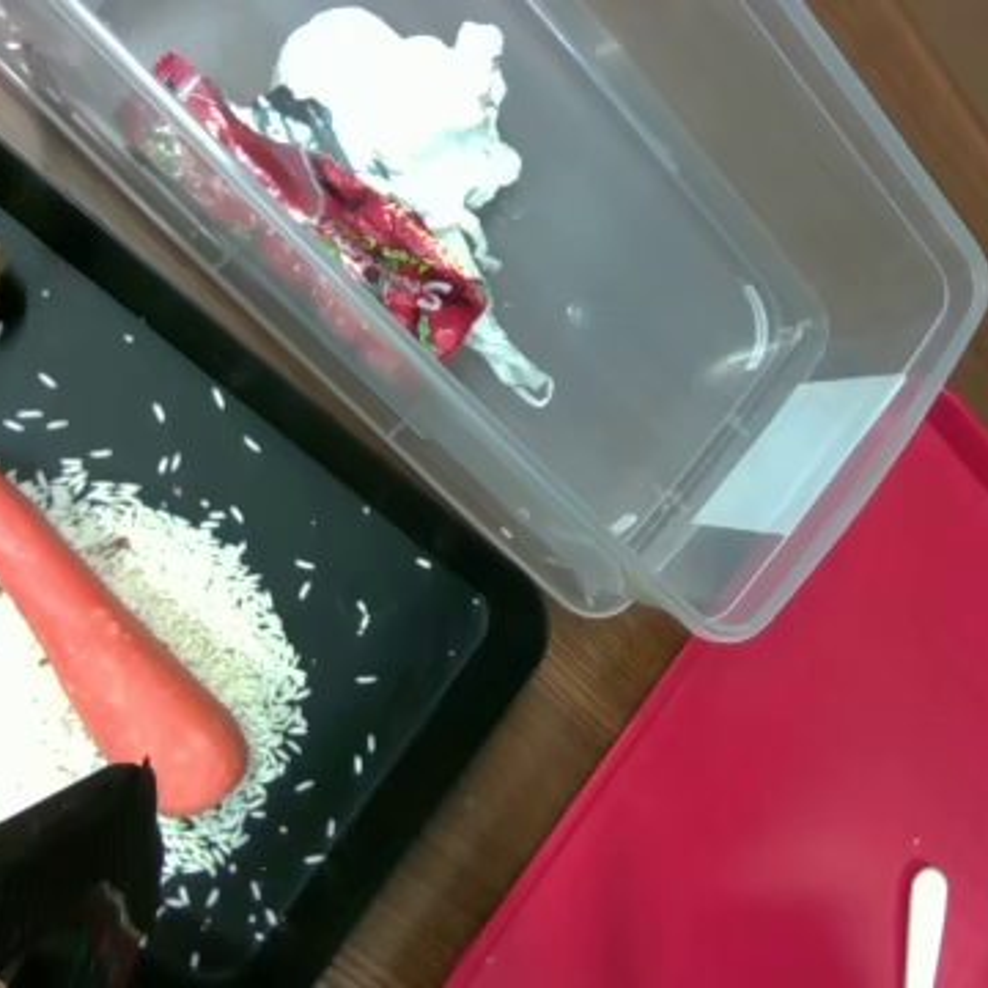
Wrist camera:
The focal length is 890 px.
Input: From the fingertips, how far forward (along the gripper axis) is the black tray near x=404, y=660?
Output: about 20.5 centimetres
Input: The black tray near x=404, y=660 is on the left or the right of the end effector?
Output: left
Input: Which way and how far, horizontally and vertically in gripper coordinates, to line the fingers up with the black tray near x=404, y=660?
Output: 7.3 centimetres to the left, 13.2 centimetres down
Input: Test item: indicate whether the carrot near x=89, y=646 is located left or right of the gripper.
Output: left
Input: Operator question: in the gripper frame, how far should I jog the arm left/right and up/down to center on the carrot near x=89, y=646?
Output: 15.3 centimetres to the left, 8.5 centimetres down
